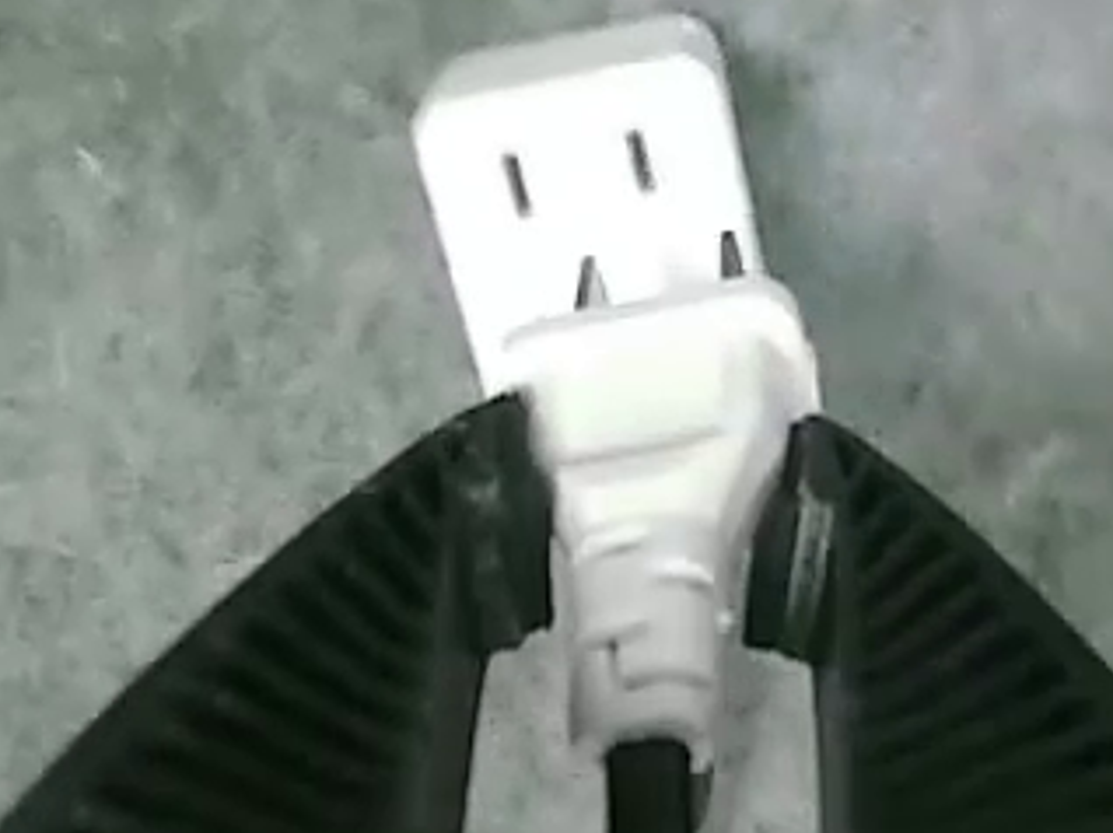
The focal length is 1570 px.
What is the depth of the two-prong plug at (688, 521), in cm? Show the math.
Physical size ~ 3.1 cm
Endpoints: (651, 304), (717, 684)
Apparent size = sqrt((717 - 651)**2 + (684 - 304)**2) = 386 px
Depth = focal length * physical size / apparent size = 1570 * 3.1 / 386 = 12.6 cm
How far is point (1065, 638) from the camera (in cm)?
10.1
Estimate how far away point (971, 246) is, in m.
0.18
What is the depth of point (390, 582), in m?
0.10
